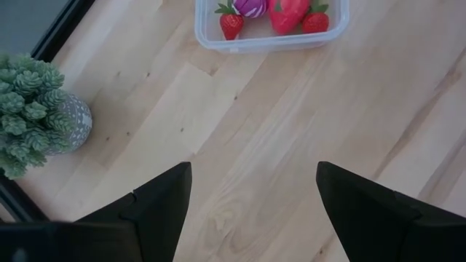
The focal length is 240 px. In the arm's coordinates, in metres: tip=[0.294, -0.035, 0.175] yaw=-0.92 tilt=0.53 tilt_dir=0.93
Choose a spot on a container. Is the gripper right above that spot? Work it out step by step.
Container: pixel (258, 40)
Spot straight below the gripper: (268, 171)
Offset right in the picture ≈ -0.006 m
Offset up in the picture ≈ 0.149 m
Picture right, in the arm's axes = (cos(yaw), sin(yaw)) = (cos(-0.92), sin(-0.92)) = (0.606, -0.796)
Picture up, in the arm's axes = (-sin(yaw), cos(yaw)) = (0.796, 0.606)
Move = offset right × picture right + offset up × picture up = -0.006 × (0.606, -0.796) + 0.149 × (0.796, 0.606) = (0.115, 0.095) m
New position = tip + move = (0.294, -0.035) + (0.115, 0.095) = (0.409, 0.060) m
Length of the move = √(0.115² + 0.095²) = 0.149 m
Lined up (within 0.02 m)? 0.149 ≥ 0.02, so no
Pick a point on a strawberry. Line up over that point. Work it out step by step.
Strawberry: pixel (231, 22)
Spot straight below the gripper: (268, 171)
Offset right in the picture ≈ -0.040 m
Offset up in the picture ≈ 0.190 m
Picture right, in the arm's axes = (cos(yaw), sin(yaw)) = (cos(-0.92), sin(-0.92)) = (0.606, -0.796)
Picture up, in the arm's axes = (-sin(yaw), cos(yaw)) = (0.796, 0.606)
Move = offset right × picture right + offset up × picture up = -0.040 × (0.606, -0.796) + 0.190 × (0.796, 0.606) = (0.127, 0.147) m
New position = tip + move = (0.294, -0.035) + (0.127, 0.147) = (0.421, 0.112) m
Length of the move = √(0.127² + 0.147²) = 0.194 m
Lined up before the move (within 0.02 m)? 0.194 ≥ 0.02, so no
